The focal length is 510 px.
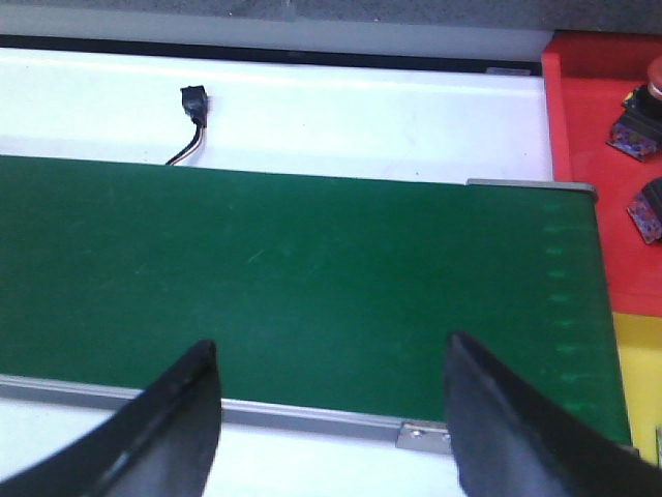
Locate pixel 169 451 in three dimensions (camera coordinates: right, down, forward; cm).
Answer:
(-2.5, 3.4, 8.0)

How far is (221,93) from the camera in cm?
46.8

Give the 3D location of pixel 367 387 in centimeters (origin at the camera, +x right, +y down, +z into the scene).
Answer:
(2.1, 7.7, 26.2)

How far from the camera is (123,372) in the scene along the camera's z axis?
275mm

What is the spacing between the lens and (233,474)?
12.18 inches

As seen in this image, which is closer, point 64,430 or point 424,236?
point 424,236

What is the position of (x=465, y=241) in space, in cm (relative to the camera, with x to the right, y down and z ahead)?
(8.2, 0.3, 30.1)

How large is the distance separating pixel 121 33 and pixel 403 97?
27.6 centimetres

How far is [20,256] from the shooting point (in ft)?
1.026

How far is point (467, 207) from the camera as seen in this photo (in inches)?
12.28

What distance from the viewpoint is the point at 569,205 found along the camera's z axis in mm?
309

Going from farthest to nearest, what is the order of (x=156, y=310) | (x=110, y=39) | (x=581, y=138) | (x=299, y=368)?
(x=110, y=39) > (x=581, y=138) > (x=156, y=310) > (x=299, y=368)

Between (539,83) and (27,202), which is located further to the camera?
(539,83)

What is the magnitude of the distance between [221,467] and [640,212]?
13.08 inches

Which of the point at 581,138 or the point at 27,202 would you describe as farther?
the point at 581,138

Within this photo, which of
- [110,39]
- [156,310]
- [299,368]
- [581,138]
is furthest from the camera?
[110,39]

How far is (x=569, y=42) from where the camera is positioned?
42.2cm

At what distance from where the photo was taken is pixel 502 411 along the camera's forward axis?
0.081 m

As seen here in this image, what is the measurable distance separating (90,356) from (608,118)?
42.5 centimetres

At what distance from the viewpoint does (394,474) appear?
11.96 inches

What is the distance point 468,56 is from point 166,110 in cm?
27.7

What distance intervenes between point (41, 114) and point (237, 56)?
18.6 centimetres
